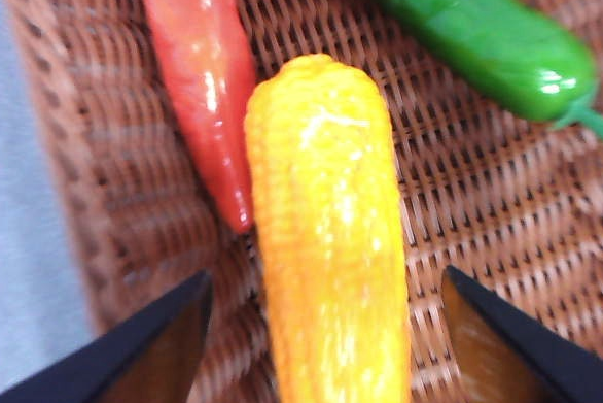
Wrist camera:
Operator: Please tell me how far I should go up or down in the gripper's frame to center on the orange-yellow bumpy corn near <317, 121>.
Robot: up 3.7 cm
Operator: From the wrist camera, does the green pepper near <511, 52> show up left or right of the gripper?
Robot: right
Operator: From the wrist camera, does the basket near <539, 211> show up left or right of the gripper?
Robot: right
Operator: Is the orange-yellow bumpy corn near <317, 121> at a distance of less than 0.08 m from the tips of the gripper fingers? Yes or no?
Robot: yes
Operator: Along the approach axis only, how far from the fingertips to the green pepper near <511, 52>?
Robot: 5.2 cm
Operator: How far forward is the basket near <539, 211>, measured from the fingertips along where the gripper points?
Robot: 5.8 cm
